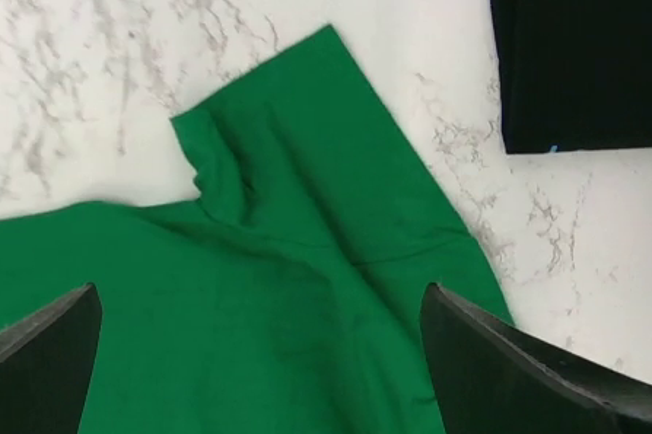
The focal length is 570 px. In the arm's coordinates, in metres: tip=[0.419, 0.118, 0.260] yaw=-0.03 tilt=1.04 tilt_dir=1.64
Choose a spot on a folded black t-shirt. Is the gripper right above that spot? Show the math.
Folded black t-shirt: at (611, 2)
Going straight down, the gripper lands at: (326, 310)
Error right in the picture ≈ 0.190 m
Error up in the picture ≈ 0.193 m
Picture right, in the arm's axes = (cos(yaw), sin(yaw)) = (cos(-0.03), sin(-0.03)) = (1.000, -0.030)
Picture up, in the arm's axes = (-sin(yaw), cos(yaw)) = (0.030, 1.000)
Move = error right × picture right + error up × picture up = 0.190 × (1.000, -0.030) + 0.193 × (0.030, 1.000) = (0.196, 0.187) m
Goal = tip + move = (0.419, 0.118) + (0.196, 0.187) = (0.615, 0.305) m
Distance to move = √(0.196² + 0.187²) = 0.271 m
Lined up (within 0.02 m)? 0.271 ≥ 0.02, so no
